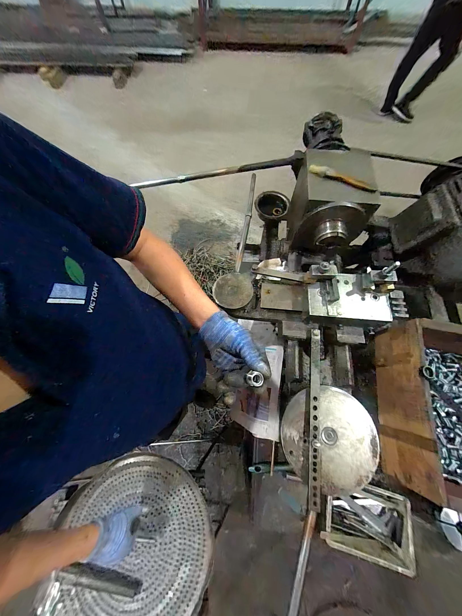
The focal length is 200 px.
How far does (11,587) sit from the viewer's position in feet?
0.91

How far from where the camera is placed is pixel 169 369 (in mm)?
418

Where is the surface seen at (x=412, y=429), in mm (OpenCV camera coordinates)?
(389, 260, 432)

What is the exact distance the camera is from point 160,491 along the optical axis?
537mm

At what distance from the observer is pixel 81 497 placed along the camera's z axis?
527mm

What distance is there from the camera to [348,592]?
0.96 meters

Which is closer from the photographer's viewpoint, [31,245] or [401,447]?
[31,245]

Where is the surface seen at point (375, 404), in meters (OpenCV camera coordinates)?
(0.398, 0.266, 0.557)

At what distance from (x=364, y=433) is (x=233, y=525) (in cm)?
113.5

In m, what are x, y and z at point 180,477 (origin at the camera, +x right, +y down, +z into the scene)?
(-0.135, 0.456, 0.544)

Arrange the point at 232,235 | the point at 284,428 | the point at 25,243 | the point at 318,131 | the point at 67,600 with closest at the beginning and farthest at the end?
the point at 25,243, the point at 284,428, the point at 67,600, the point at 318,131, the point at 232,235

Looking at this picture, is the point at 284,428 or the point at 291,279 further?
the point at 291,279

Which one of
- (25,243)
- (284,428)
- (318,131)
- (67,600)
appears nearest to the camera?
(25,243)

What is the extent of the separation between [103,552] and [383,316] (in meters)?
0.76

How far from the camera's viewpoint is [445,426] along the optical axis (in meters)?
0.47

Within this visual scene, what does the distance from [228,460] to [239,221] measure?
5.516 feet

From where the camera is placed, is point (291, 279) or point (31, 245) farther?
point (291, 279)

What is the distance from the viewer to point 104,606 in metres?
0.46

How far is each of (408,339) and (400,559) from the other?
45.8 cm

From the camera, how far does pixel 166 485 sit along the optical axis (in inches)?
21.24

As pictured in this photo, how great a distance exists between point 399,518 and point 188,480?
1.646 feet

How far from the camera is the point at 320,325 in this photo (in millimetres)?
493

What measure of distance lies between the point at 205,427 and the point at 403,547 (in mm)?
910
